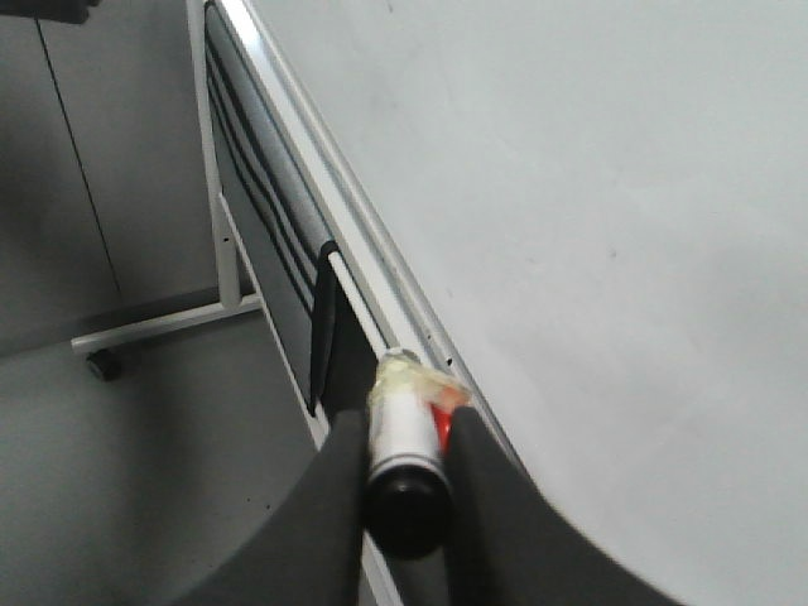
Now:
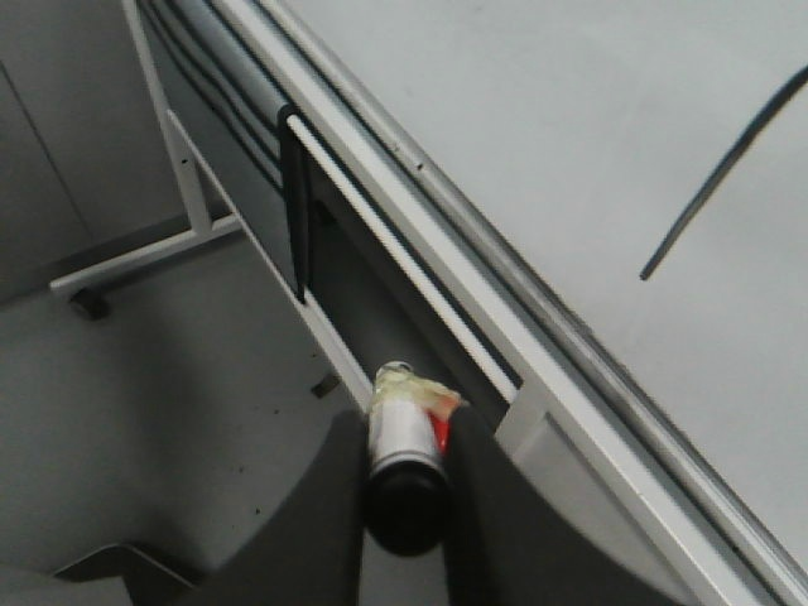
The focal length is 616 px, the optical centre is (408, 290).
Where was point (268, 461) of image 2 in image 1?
hidden
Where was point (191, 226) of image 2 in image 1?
[220, 299]
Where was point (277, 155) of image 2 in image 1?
[312, 282]
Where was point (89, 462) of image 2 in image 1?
[68, 530]
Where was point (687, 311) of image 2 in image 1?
out of view
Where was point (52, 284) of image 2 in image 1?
[74, 342]
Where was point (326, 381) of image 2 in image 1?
hidden
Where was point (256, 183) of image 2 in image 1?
[288, 295]
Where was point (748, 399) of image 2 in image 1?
out of view
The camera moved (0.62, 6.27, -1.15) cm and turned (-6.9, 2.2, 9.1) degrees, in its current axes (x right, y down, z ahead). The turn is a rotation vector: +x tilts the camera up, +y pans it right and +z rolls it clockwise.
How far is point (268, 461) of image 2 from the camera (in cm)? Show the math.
Match in image 1: hidden, so can't triangulate
Depth ≈ 107.4 cm
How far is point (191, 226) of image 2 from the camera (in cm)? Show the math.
Match in image 1: (220, 299)
Lens distortion: small
With the camera's turn undone = (220, 299) rotated by (6.9, -2.2, -9.1) degrees = (191, 257)
Disparity in y = 257 − 226 = 31 px
Pixels from centre = 257 − 290 = -33 px
Depth = (focal length × move down − pixels from centre × move ahead) / disparity = (616 × 6.27 − (-33) × (-1.15)) / 31 = (3862.32 − 37.95) / 31 = 3824.37 / 31 = 123.4 cm
